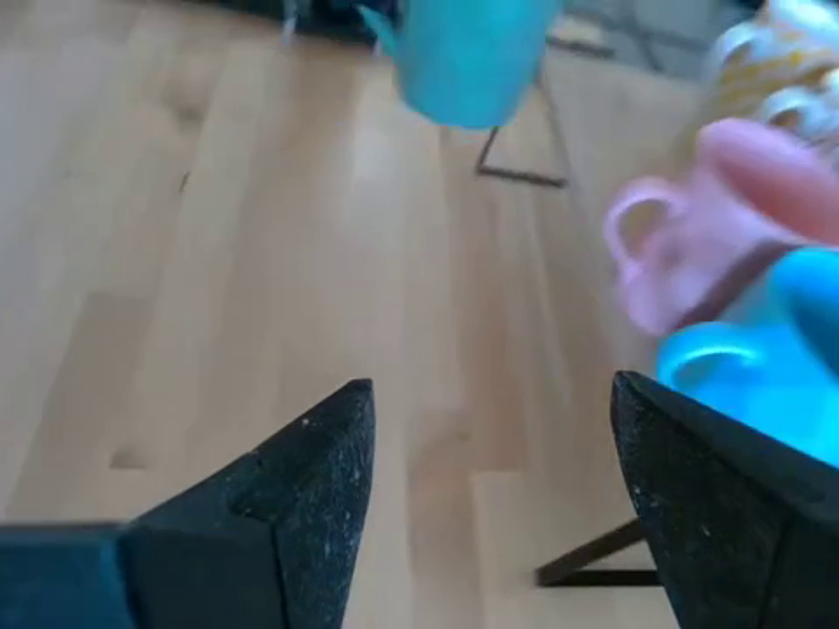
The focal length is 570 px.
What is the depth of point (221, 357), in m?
0.406
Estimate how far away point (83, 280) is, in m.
0.410
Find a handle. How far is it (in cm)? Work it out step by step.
Position in the image: (707, 339)
Opposite edges: (658, 365), (748, 337)
Size in pixels = √((748 − 658)² + (365 − 337)²) = 94 px
Real size ≈ 3.5 cm
Depth = focal length × real size ÷ size in pixels = 570 × 3.5 ÷ 94 = 21.2 cm
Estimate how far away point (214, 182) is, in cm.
49.7
